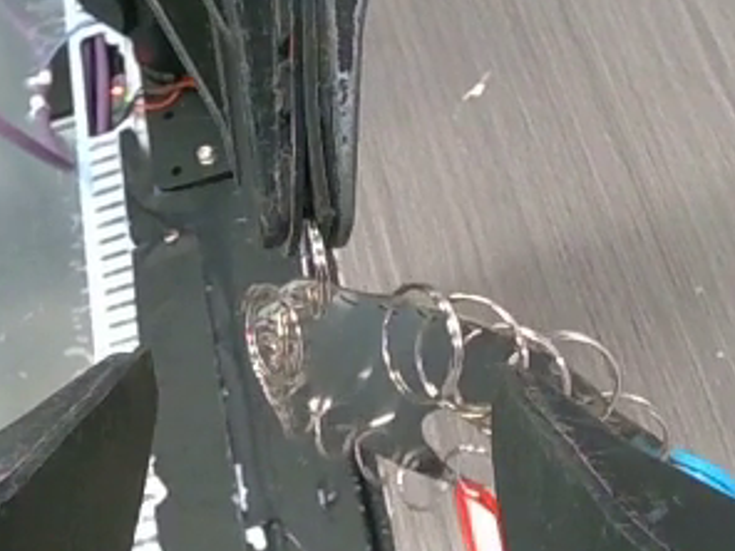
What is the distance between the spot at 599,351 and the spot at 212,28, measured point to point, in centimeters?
32.6 cm
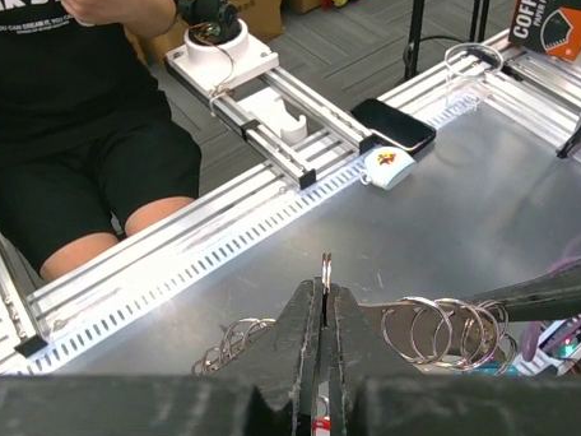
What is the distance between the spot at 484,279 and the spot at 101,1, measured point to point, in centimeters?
62.4 cm
